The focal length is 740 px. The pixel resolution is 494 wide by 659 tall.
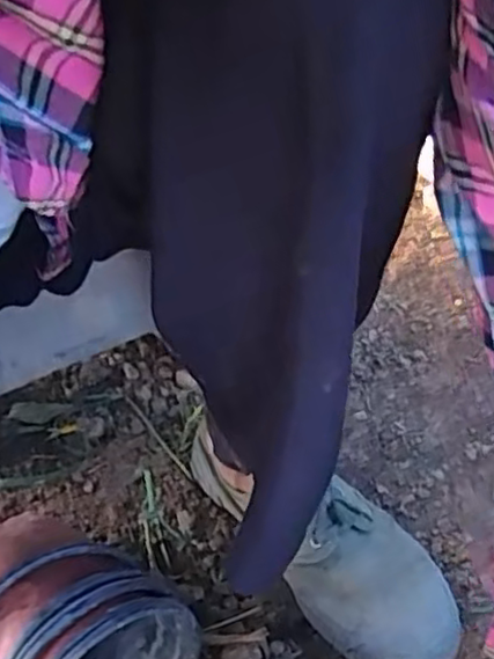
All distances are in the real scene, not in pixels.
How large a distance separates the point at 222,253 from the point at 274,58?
75 mm

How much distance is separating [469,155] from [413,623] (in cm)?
27.9

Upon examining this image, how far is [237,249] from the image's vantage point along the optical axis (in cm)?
25.6

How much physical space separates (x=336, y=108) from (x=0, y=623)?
30.4 cm

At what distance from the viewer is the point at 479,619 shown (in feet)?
1.49

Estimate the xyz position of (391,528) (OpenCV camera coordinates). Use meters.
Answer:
(0.096, 0.132, 0.475)

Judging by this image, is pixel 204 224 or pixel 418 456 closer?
pixel 204 224

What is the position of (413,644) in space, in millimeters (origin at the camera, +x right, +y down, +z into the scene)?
(97, 183, 403)

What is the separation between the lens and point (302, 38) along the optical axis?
196 millimetres

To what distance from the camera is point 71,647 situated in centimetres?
33.7

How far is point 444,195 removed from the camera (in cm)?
26.7

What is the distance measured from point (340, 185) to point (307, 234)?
0.067 feet

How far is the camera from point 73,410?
0.56 metres

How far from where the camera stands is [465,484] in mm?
544

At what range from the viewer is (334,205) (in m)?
0.22

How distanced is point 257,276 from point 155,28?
0.08 metres

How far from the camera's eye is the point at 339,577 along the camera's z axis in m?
0.43

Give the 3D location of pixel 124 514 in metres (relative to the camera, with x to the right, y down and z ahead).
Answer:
(-0.084, 0.129, 0.510)

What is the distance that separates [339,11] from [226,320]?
13.2cm
